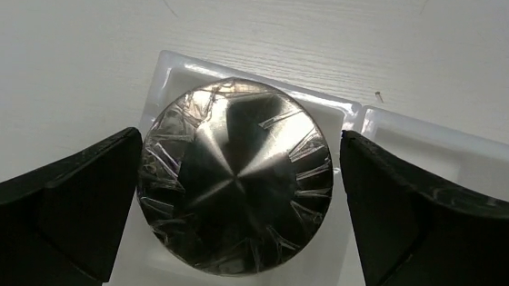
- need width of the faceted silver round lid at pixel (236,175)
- That'd be about 6.7 centimeters.
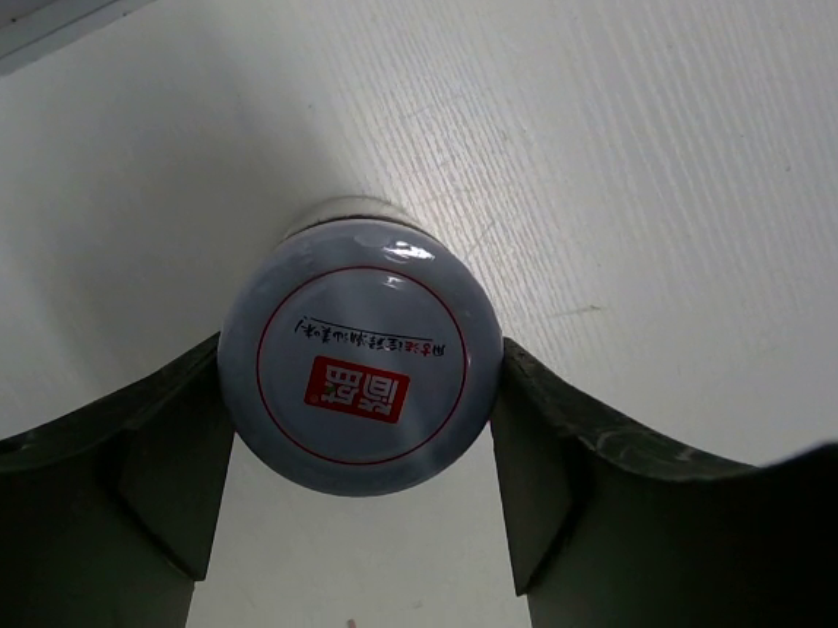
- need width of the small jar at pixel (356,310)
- That'd be about 5.8 centimeters.
